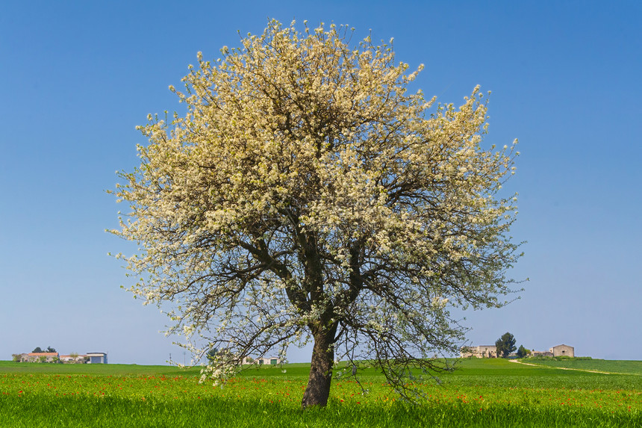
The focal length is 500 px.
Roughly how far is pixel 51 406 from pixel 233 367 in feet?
22.5

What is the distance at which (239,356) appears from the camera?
14.4 meters

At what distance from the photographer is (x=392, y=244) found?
1302cm

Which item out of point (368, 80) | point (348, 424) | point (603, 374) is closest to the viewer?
point (348, 424)

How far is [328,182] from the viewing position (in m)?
13.2

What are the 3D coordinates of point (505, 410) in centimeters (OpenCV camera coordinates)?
(578, 617, 1579)

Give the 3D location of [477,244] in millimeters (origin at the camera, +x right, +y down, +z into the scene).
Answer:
(4628, 906, 14867)

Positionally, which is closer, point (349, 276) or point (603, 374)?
point (349, 276)

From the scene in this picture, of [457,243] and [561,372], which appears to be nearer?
[457,243]

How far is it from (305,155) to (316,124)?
1569mm

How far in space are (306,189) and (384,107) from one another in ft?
11.5

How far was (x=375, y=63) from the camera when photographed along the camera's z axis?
1609 cm

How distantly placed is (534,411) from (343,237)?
884cm

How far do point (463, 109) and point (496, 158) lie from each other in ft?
6.29

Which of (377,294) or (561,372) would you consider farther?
(561,372)

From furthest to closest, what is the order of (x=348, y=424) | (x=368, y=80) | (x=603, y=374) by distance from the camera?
(x=603, y=374) → (x=368, y=80) → (x=348, y=424)

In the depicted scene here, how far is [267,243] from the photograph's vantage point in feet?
48.2

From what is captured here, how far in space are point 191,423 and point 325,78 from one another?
34.2 ft

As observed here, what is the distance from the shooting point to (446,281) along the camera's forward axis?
14.7 m

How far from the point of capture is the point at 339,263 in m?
13.9

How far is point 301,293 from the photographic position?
14602 mm

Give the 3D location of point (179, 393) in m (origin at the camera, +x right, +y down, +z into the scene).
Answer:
(-7.10, 8.99, 25.22)

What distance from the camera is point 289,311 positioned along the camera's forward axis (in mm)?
13734
